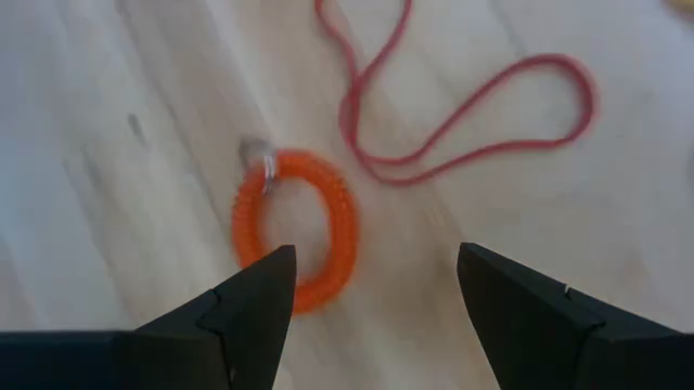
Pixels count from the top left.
Checking the point at (118, 34) against the point at (647, 77), the farther from the camera turns out to be the point at (118, 34).
Of the pair the point at (42, 258) and the point at (658, 122), the one farther out is the point at (42, 258).
In terms of distance to the camera, between the point at (678, 215) and the point at (177, 275) the larger belongs to the point at (177, 275).
The range from the camera to the point at (463, 119) is 4.6 inches.
The actual distance between the point at (42, 258) and the point at (118, 34) is close to 4.0 inches.
The point at (678, 215) and the point at (658, 122) are 1.1 inches apart.
